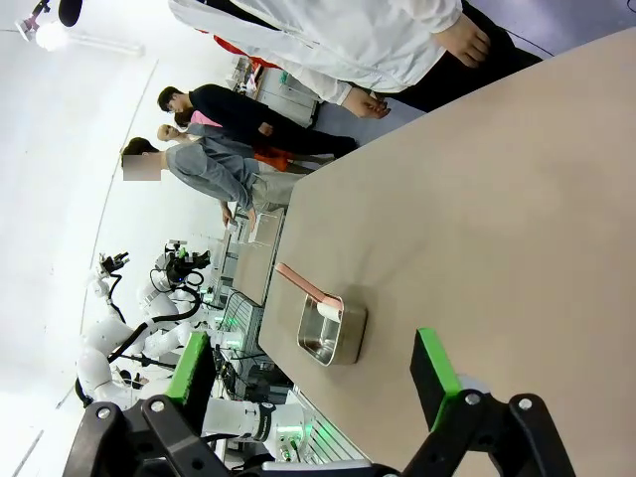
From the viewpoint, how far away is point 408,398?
47.1 cm

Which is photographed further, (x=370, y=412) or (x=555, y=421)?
(x=370, y=412)

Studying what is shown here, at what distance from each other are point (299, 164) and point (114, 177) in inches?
112.86

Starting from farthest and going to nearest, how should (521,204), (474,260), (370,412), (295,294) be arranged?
(295,294), (370,412), (474,260), (521,204)

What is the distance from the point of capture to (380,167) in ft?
2.372

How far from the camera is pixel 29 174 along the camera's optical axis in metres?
3.621

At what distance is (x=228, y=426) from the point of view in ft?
3.090

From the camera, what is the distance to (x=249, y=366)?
6.747 ft

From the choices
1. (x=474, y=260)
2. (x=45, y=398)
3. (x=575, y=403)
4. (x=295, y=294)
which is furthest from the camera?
(x=45, y=398)

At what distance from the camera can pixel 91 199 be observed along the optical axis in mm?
4122

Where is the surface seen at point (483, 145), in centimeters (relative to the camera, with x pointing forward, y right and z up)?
(45.5, 22.9, 13.8)

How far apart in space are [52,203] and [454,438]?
17.053 feet

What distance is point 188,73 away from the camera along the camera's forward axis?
4813 millimetres

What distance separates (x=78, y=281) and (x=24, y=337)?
1159mm

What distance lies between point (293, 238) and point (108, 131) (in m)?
4.468

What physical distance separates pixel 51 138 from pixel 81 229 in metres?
1.355

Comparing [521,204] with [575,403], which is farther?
[521,204]

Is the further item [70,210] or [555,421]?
[70,210]

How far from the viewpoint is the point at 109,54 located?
4214 millimetres

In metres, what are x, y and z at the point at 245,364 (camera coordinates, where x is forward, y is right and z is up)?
(2.044, -0.437, -0.713)

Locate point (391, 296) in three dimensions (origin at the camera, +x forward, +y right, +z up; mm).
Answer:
(583, 119, -86)

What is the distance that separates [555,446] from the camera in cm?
7.6

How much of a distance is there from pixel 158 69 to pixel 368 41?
16.995 feet
